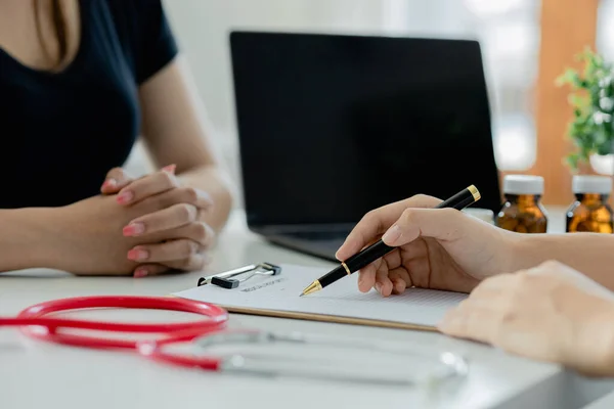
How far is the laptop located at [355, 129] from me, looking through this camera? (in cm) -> ~142.8 cm.
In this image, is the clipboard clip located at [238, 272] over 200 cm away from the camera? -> No.
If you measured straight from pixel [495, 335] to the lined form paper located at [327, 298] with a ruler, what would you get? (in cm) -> ~17.6 cm.
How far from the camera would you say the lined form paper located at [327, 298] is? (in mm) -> ~975 mm.
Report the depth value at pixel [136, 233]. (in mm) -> ~1114 mm.
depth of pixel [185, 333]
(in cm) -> ~84.7 cm.
